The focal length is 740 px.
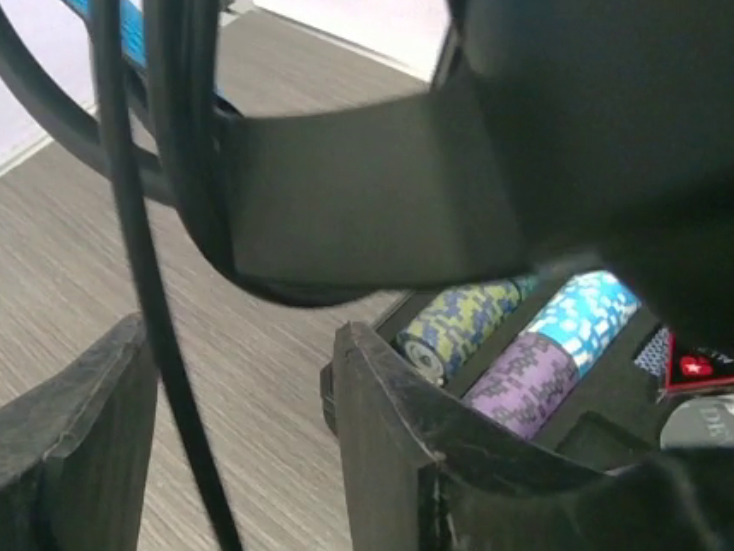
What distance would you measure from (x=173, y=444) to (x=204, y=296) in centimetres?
11.6

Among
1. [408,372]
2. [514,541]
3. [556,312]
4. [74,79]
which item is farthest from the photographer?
[74,79]

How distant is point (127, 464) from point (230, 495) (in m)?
0.339

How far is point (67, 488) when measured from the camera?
7.6 cm

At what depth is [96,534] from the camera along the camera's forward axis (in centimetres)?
9.0

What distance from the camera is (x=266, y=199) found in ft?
0.286

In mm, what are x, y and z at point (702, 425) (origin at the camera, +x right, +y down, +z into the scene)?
(164, 74, 397)

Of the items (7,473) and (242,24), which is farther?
(242,24)

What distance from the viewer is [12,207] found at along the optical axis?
586mm

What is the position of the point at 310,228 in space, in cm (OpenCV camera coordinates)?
(-0.7, -0.5, 8.5)

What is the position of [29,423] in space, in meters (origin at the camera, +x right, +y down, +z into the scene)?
(-0.041, 0.018, 0.086)

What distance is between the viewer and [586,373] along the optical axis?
422 millimetres

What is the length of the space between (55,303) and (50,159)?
0.550 ft

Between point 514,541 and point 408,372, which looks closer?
point 514,541

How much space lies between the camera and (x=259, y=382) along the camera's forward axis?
481 millimetres

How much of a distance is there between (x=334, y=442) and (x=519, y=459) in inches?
15.13

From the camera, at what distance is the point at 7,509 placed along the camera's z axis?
0.058 metres

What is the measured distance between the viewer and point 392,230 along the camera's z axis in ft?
0.271

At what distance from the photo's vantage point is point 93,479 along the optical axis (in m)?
0.088

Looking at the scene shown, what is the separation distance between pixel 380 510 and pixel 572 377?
336mm

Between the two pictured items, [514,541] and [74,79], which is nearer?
[514,541]

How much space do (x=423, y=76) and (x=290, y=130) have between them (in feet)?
2.036

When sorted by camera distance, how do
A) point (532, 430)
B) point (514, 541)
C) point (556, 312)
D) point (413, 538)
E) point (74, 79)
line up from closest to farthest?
point (514, 541) → point (413, 538) → point (532, 430) → point (556, 312) → point (74, 79)
